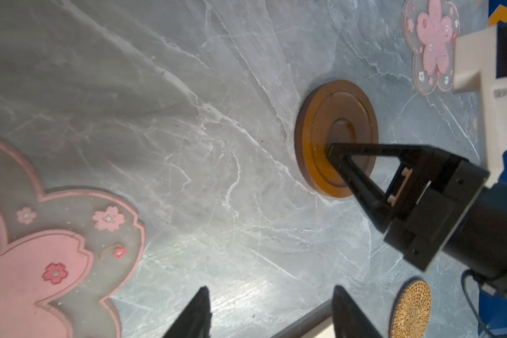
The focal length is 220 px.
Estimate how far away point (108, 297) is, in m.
0.141
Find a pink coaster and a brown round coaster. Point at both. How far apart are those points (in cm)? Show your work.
Pink coaster: pixel (429, 14), depth ~ 30.7 cm
Brown round coaster: pixel (336, 117), depth ~ 21.7 cm
Gap across the image ~ 21.7 cm
Depth gap = 30.7 - 21.7 = 9.0 cm
Distance = sqrt(gap across the image**2 + depth gap**2) = sqrt(21.7**2 + 9.0**2) = 23.5 cm
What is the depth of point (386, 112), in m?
0.273
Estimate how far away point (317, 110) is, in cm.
20.5
